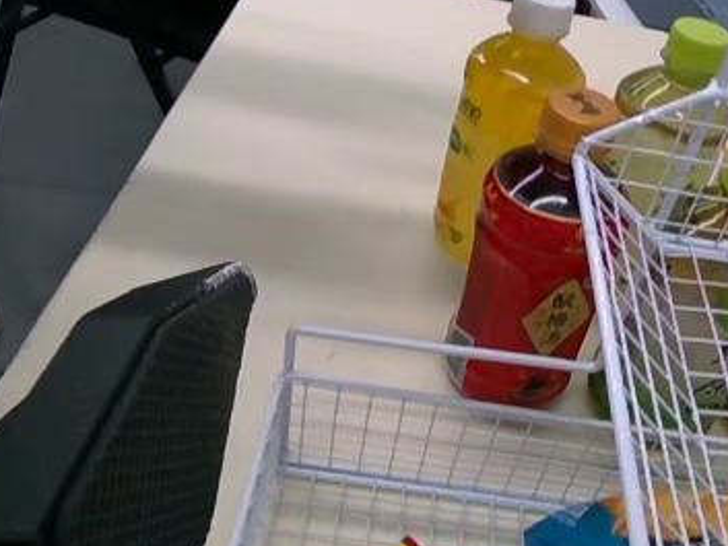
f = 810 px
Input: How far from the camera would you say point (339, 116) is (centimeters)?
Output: Point (339, 116) sits about 53.1 centimeters away.
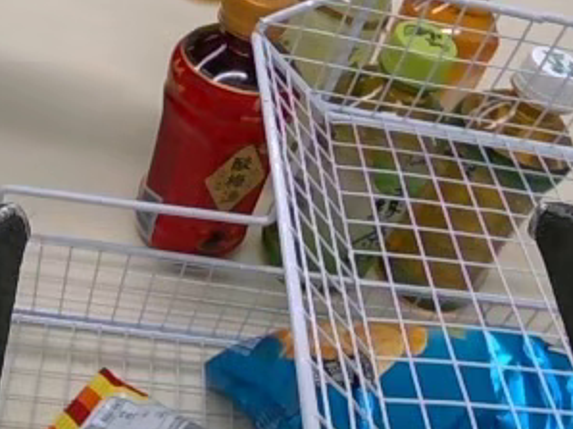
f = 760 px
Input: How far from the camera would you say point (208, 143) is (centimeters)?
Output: Point (208, 143) sits about 32.9 centimeters away.
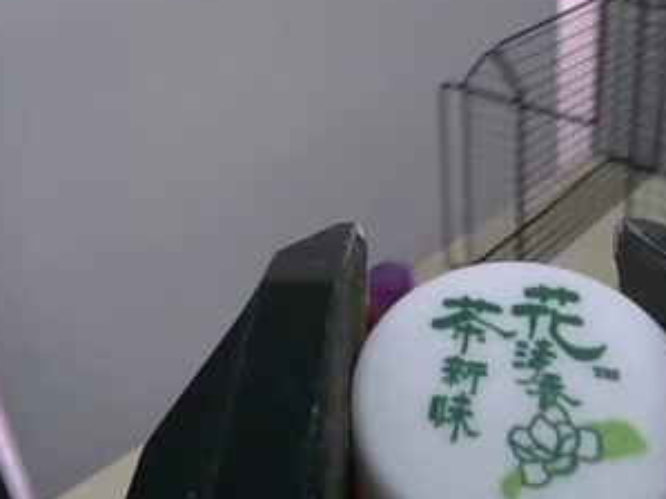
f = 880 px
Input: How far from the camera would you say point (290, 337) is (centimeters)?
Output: Point (290, 337) sits about 7.4 centimeters away.
